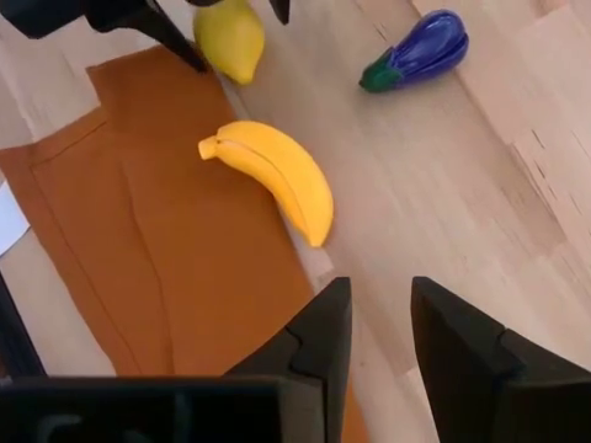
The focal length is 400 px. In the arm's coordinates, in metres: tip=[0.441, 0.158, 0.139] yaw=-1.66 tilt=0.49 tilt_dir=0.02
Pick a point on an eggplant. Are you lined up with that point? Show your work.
Eggplant: pixel (421, 49)
Where the gripper would land: (380, 283)
Error right in the image ≈ 0.027 m
Error up in the image ≈ 0.146 m
Image right, in the arm's axes = (cos(yaw), sin(yaw)) = (cos(-1.66), sin(-1.66)) = (-0.089, -0.996)
Image up, in the arm's axes = (-sin(yaw), cos(yaw)) = (0.996, -0.089)
Move = error right · image right + error up · image up = 0.027 · (-0.089, -0.996) + 0.146 · (0.996, -0.089) = (0.143, -0.040) m
Target = tip + move = (0.441, 0.158) + (0.143, -0.040) = (0.584, 0.118) m
Distance to move = √(0.143² + (-0.040)²) = 0.148 m
Lined up (within 0.02 m)? 0.148 ≥ 0.02, so no
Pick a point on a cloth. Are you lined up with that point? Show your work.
Cloth: pixel (156, 257)
Where the gripper would land: (380, 283)
Error right in the image ≈ -0.146 m
Error up in the image ≈ 0.016 m
Image right, in the arm's axes = (cos(yaw), sin(yaw)) = (cos(-1.66), sin(-1.66)) = (-0.089, -0.996)
Image up, in the arm's axes = (-sin(yaw), cos(yaw)) = (0.996, -0.089)
Move = error right · image right + error up · image up = -0.146 · (-0.089, -0.996) + 0.016 · (0.996, -0.089) = (0.029, 0.144) m
Target = tip + move = (0.441, 0.158) + (0.029, 0.144) = (0.470, 0.302) m
Distance to move = √(0.029² + 0.144²) = 0.147 m
Lined up (within 0.02 m)? 0.147 ≥ 0.02, so no
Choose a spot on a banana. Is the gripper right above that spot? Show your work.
Banana: pixel (272, 172)
Where the gripper would land: (380, 283)
Error right in the image ≈ -0.065 m
Error up in the image ≈ 0.067 m
Image right, in the arm's axes = (cos(yaw), sin(yaw)) = (cos(-1.66), sin(-1.66)) = (-0.089, -0.996)
Image up, in the arm's axes = (-sin(yaw), cos(yaw)) = (0.996, -0.089)
Move = error right · image right + error up · image up = -0.065 · (-0.089, -0.996) + 0.067 · (0.996, -0.089) = (0.073, 0.059) m
Target = tip + move = (0.441, 0.158) + (0.073, 0.059) = (0.514, 0.217) m
Distance to move = √(0.073² + 0.059²) = 0.094 m
Lined up (within 0.02 m)? 0.094 ≥ 0.02, so no
